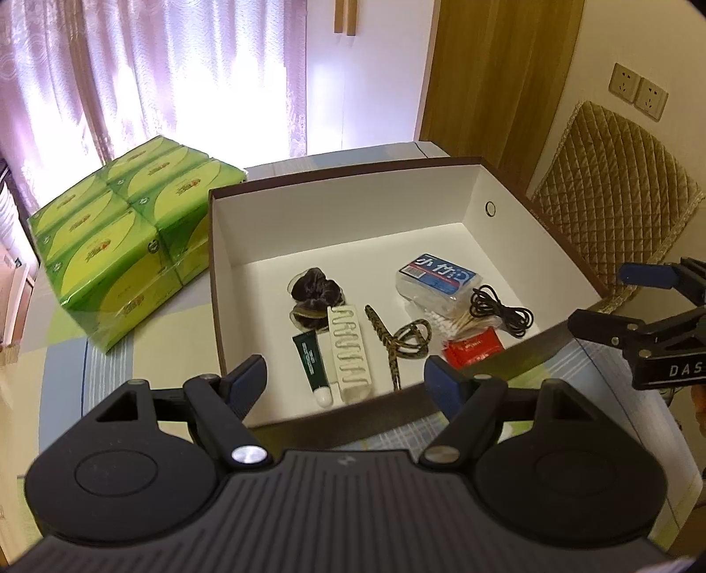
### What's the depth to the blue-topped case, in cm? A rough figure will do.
34 cm

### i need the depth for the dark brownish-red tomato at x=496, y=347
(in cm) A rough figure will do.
not in view

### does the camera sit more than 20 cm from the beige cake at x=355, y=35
not in frame

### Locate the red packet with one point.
x=472, y=346

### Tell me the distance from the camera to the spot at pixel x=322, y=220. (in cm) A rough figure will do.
39 cm

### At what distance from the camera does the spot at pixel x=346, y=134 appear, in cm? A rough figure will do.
100 cm

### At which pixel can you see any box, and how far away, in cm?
x=520, y=229, 35 cm

